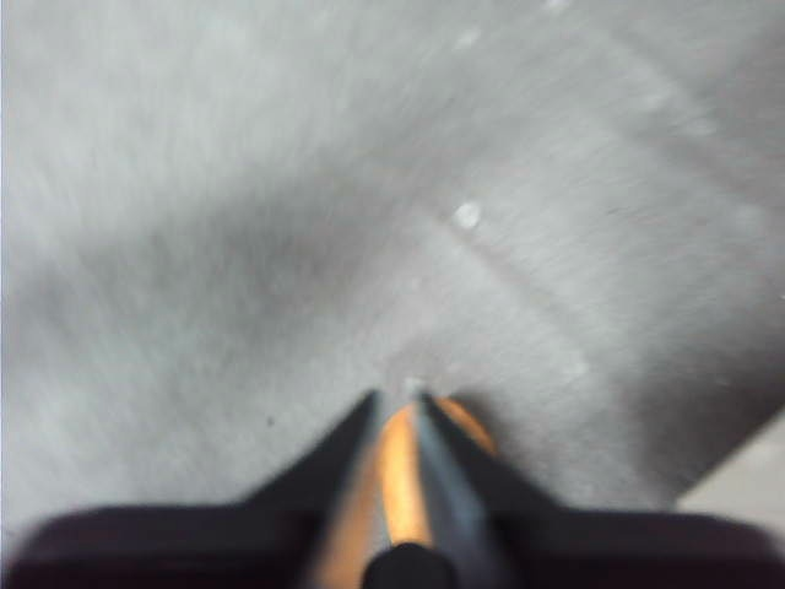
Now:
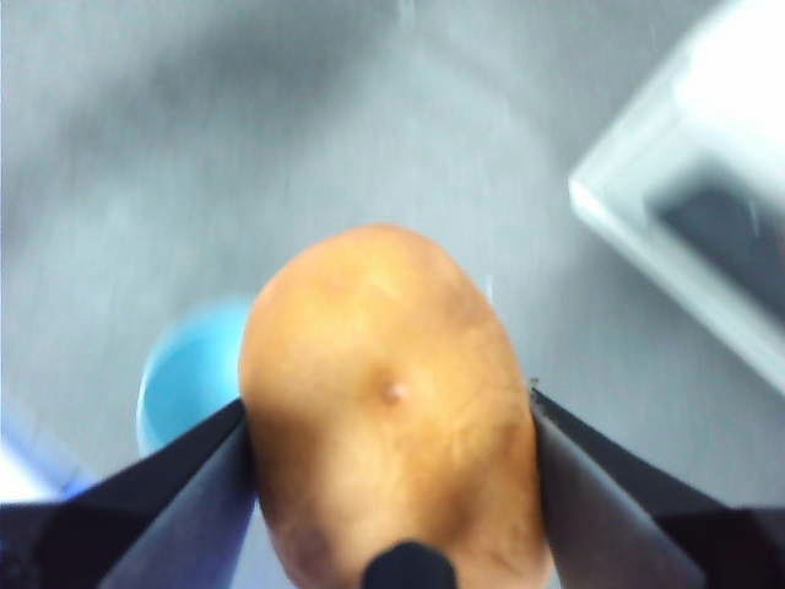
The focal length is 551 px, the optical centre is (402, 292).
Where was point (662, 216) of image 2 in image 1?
out of view
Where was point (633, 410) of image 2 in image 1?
out of view
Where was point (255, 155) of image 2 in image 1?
[239, 374]
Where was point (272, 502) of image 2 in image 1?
on the gripper
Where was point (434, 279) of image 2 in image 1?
moved
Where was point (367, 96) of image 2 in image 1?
[398, 321]
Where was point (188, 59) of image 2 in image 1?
[188, 239]
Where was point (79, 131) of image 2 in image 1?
[33, 305]
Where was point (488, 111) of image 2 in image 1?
[556, 369]
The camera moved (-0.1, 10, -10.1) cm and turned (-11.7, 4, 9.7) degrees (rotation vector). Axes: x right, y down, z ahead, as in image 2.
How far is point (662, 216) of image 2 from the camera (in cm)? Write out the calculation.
Match in image 1: out of view, so can't triangulate
Depth by eye ≈ 32.4 cm
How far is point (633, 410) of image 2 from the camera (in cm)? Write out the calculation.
Match in image 1: out of view, so can't triangulate
Depth by eye ≈ 38.2 cm
